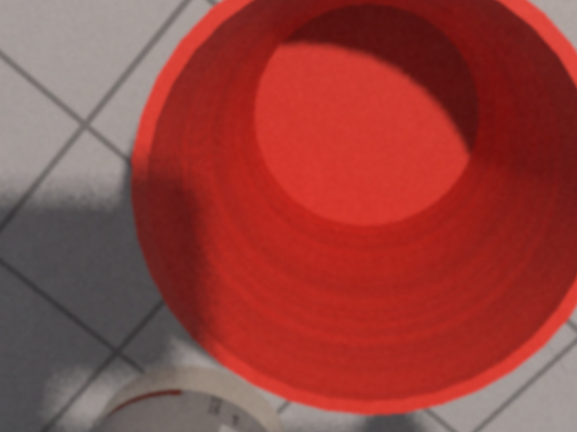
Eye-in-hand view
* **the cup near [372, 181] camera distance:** 26.1 centimeters
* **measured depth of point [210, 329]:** 19.9 centimeters
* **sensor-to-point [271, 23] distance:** 21.6 centimeters
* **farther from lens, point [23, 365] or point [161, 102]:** Point [23, 365]
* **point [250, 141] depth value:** 25.4 centimeters
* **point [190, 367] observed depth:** 28.4 centimeters
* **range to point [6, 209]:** 27.4 centimeters
